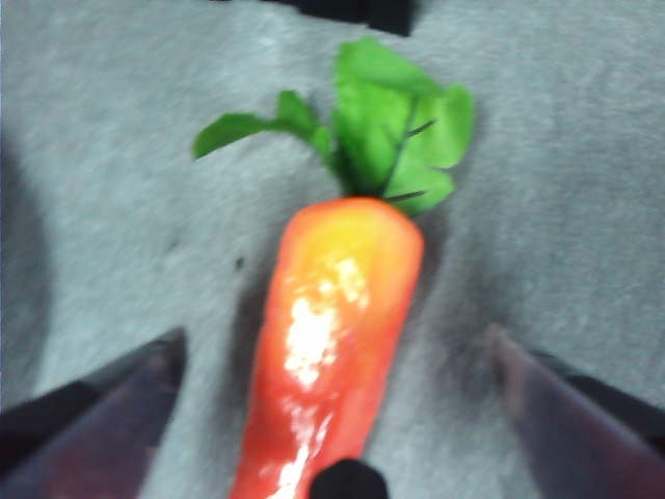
How far off is the carrot at x=335, y=333 from the surface at x=11, y=367, in mm? Digits only. 124
How far off is the surface at x=243, y=100 from the surface at x=480, y=120, in mm? Digits only. 90
How far off is the surface at x=445, y=193 from the surface at x=135, y=212, in mm? Digits only. 115
How far off is the surface at x=582, y=274 from the surface at x=283, y=457, in mm? Digits only. 109
camera to the carrot at x=335, y=333 longer than camera to the surface at x=582, y=274? No.
Find the depth of the surface at x=480, y=120. In mm, please. Digits only. 168
